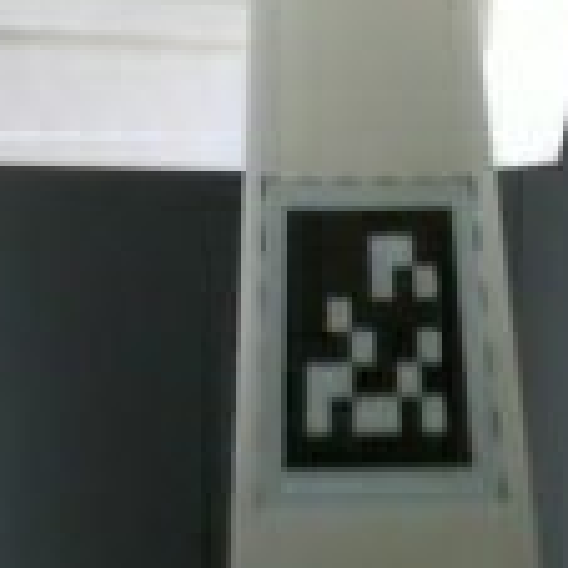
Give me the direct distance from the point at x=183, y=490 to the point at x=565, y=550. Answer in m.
0.147 m
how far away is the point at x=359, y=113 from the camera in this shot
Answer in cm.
9.2 cm
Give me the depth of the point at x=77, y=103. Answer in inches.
7.1 in
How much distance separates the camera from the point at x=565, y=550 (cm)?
30.4 cm
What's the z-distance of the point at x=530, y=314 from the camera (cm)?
24.7 cm
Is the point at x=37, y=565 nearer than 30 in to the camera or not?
yes
